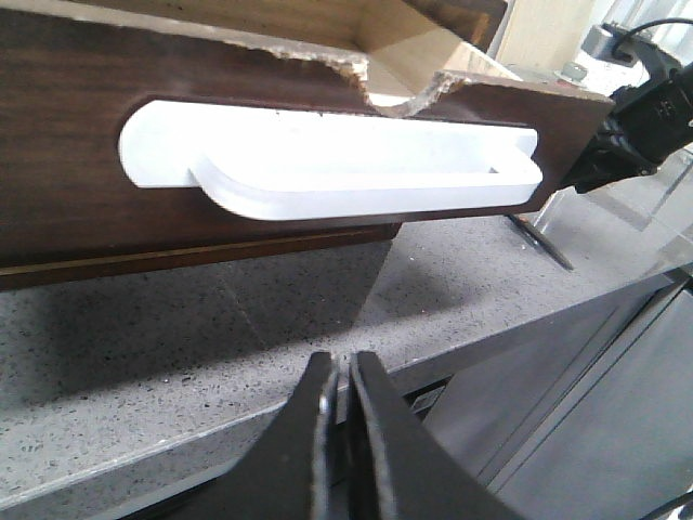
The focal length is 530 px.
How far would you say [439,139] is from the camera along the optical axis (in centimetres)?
24.3

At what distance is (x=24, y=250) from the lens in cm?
17.3

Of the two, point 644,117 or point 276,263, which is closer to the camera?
point 276,263

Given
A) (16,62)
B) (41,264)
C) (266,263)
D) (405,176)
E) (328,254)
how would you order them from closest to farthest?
1. (16,62)
2. (405,176)
3. (41,264)
4. (266,263)
5. (328,254)

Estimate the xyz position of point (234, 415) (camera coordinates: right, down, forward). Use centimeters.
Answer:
(-6.0, 9.4, 28.6)

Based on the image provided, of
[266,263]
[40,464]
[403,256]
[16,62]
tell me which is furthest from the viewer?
[403,256]

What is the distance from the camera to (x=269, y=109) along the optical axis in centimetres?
18.9

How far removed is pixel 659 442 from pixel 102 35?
92.7 cm

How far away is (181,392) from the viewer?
285mm

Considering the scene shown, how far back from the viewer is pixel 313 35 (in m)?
0.453

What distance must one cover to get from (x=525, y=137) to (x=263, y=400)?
7.91 inches

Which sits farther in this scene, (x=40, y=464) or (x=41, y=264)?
(x=41, y=264)

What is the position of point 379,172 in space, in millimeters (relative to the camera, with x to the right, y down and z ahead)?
(14, -29, 234)

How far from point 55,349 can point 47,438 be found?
0.052 meters

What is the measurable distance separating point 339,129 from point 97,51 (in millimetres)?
91

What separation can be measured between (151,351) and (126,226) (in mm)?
136

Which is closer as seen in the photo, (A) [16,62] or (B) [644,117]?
(A) [16,62]

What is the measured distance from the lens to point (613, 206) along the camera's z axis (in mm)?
765

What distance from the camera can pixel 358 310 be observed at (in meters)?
0.390

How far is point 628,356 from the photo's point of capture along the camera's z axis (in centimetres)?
82.6

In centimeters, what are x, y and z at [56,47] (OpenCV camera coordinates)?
(-7.5, -5.0, 14.0)

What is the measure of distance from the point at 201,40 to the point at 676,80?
1.384ft

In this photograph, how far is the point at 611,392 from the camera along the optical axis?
2.802ft
